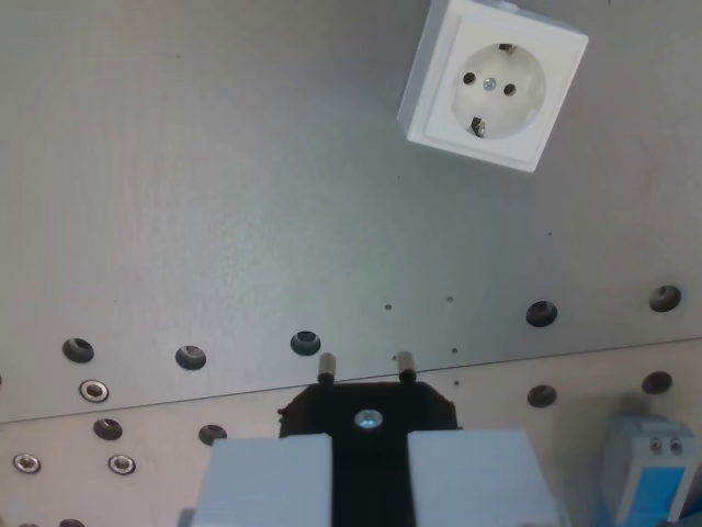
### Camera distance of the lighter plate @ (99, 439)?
Approx. 43.8 centimetres

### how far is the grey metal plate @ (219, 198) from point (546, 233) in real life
Approx. 17.9 centimetres

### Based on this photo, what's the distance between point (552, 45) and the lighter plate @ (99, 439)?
Approx. 35.7 centimetres

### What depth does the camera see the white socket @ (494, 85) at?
Approx. 29.7 centimetres

